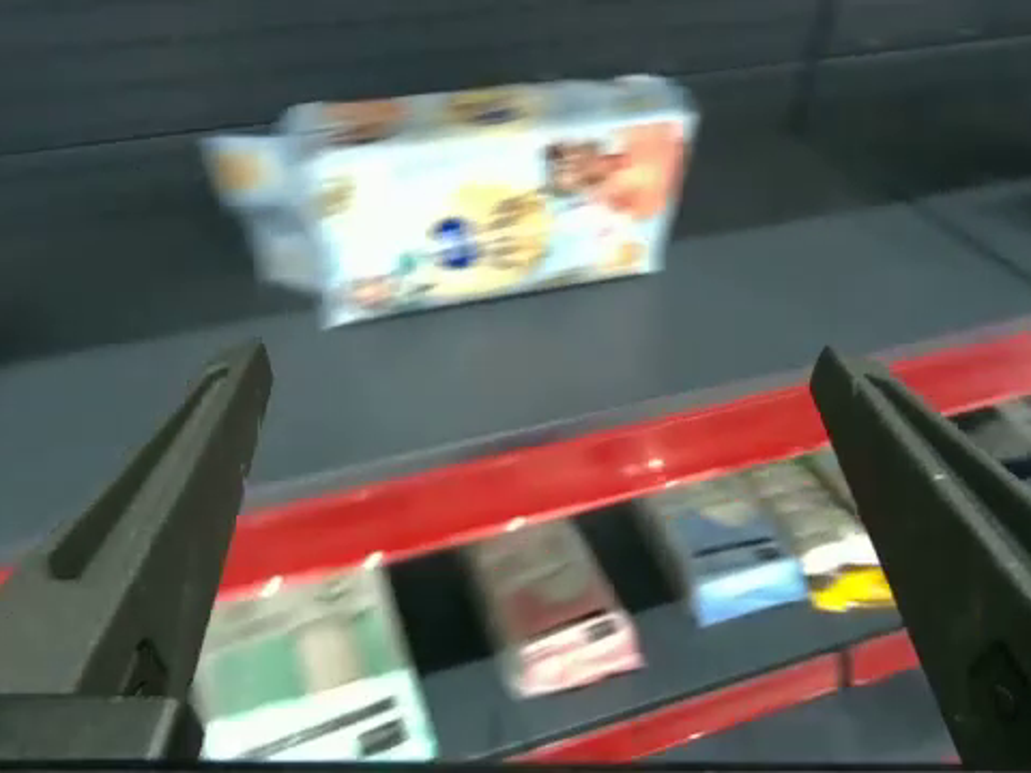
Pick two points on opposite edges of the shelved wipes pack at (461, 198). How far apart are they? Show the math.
Physical size ≈ 11.6 cm
Edges: (444, 92), (479, 300)
Apparent size = √((479 − 444)² + (300 − 92)²) = 211 px
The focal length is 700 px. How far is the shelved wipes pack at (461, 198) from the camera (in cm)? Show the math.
Distance from the camera = focal length × physical size ÷ apparent size = 700 × 11.6 ÷ 211 = 38.5 cm
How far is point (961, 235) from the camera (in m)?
0.478
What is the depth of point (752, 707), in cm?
69.5
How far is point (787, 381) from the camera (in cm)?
37.0
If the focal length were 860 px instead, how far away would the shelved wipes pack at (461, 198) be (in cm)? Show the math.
Distance from the camera = focal length × physical size ÷ apparent size = 860 × 11.6 ÷ 211 = 47.3 cm
